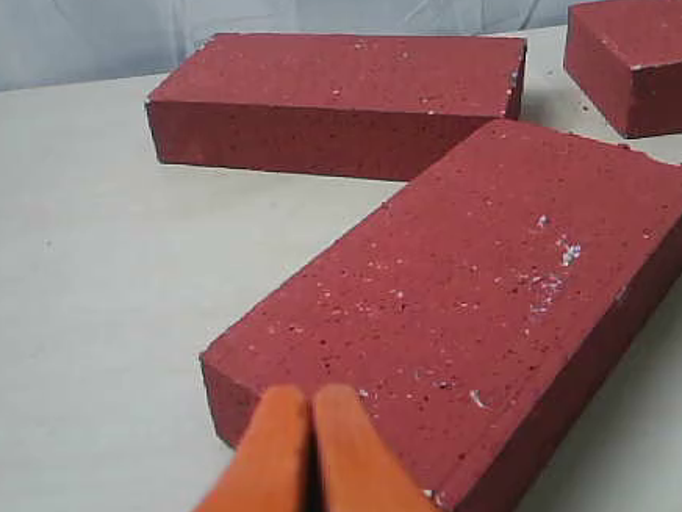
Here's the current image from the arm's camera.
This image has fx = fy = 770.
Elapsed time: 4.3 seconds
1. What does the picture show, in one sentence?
It shows red rectangular blocks on a pale surface, seen from behind a pair of orange gripper fingertips.
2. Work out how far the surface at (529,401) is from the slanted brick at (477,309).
5 cm
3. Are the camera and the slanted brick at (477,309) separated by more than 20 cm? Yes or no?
yes
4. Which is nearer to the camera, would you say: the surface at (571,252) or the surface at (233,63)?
the surface at (571,252)
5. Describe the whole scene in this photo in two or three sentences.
Three dark red, speckled brick-like blocks lie on a pale, flat surface, with one partly cut off at the upper right. Two orange gripper fingertips show at the bottom, in front of the nearest block. A light greyish, sheet-like background is visible along the top.
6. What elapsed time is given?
The elapsed time given is 4.3 seconds.
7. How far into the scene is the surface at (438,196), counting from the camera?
38 cm
